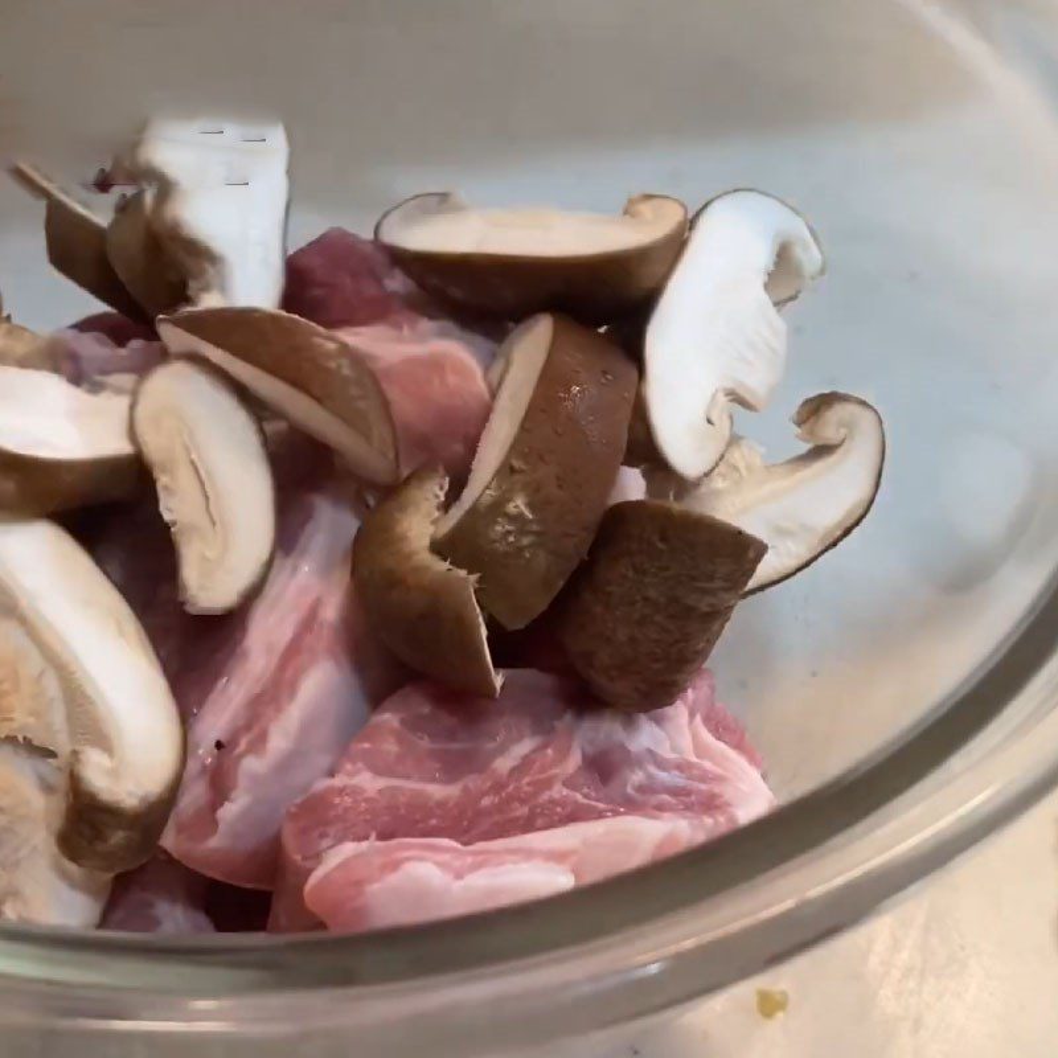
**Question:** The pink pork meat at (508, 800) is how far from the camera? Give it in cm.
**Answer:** 26.5 centimetres

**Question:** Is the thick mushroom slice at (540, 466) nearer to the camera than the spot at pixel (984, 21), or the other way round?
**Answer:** The thick mushroom slice at (540, 466)

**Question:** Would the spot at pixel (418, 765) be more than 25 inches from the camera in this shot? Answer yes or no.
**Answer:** No

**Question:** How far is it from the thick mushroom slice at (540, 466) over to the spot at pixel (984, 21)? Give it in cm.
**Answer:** 14.5 centimetres

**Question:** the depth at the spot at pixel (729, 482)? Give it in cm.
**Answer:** 30.2 centimetres

